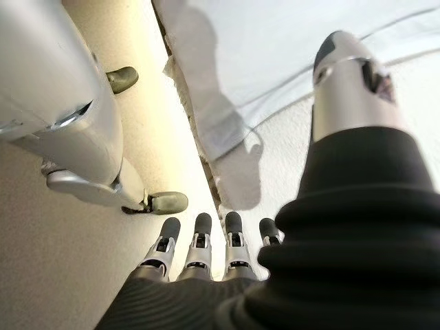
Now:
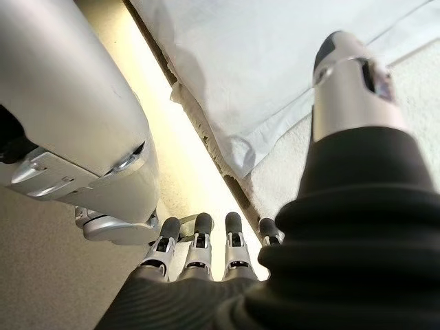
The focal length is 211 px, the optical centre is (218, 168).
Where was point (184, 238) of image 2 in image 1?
[157, 211]
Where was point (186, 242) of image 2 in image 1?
[158, 215]
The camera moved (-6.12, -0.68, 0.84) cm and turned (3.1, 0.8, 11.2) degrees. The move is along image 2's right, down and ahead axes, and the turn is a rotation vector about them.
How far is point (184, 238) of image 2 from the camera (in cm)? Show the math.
Match in image 1: (157, 211)
Lens distortion: small
Without the rotation = (157, 211) rotated by (-3.1, -0.8, -11.2) degrees = (164, 235)
Parallax in x = 164 − 184 = -20 px
Pixels from centre = 164 − 218 = -54 px
Depth = (focal length × move right − pixels from centre × move ahead) / parallax = (211 × (-6.12) − (-54) × 0.84) / (-20) = (-1291.32 − (-45.36)) / (-20) = -1245.96 / (-20) = 62.3 cm
